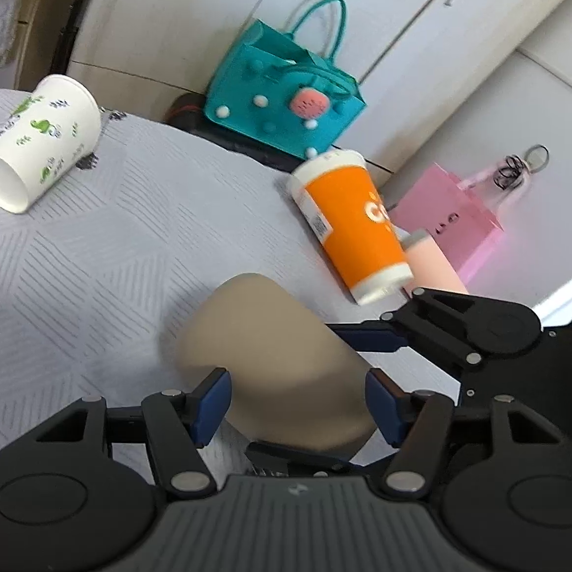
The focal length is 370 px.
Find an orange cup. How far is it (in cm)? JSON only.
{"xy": [352, 222], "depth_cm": 32.4}
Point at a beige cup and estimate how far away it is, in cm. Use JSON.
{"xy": [271, 360], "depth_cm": 15.9}
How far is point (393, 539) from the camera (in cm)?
4.3
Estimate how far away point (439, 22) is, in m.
0.721
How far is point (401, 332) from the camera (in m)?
0.196
